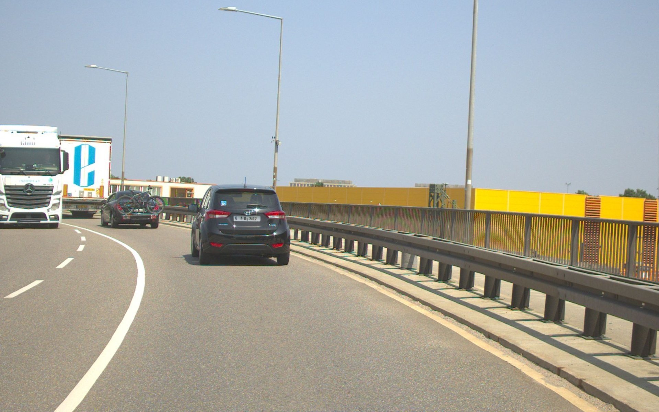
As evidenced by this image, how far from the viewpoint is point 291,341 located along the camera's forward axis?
37.6 feet

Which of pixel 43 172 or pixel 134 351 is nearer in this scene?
pixel 134 351

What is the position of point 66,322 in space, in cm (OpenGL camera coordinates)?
(-283, -131, -1280)

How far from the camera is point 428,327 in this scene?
1279 centimetres

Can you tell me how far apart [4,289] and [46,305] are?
2169 mm

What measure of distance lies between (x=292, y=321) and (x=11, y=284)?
6.00 meters

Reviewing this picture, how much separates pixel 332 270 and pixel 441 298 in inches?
219

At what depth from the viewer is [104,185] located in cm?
5615

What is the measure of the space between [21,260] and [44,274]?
12.3 ft

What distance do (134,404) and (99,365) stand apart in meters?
1.71

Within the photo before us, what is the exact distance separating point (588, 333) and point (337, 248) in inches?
585

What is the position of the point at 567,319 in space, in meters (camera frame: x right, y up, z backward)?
(2.57, -1.25, -12.58)

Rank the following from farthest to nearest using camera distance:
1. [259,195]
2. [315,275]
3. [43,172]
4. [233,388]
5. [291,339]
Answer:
[43,172] > [259,195] > [315,275] > [291,339] > [233,388]

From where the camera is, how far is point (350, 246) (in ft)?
88.1

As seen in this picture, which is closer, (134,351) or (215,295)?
(134,351)

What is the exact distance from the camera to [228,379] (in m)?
9.28

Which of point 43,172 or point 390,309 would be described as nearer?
point 390,309

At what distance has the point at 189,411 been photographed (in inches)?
313

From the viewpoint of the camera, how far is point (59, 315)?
44.3 feet

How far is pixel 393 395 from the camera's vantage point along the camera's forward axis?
865 cm

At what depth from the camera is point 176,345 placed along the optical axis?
1107 cm

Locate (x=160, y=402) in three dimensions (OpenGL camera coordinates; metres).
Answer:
(-1.19, -1.41, -8.34)

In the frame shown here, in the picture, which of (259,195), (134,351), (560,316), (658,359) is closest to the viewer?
(658,359)
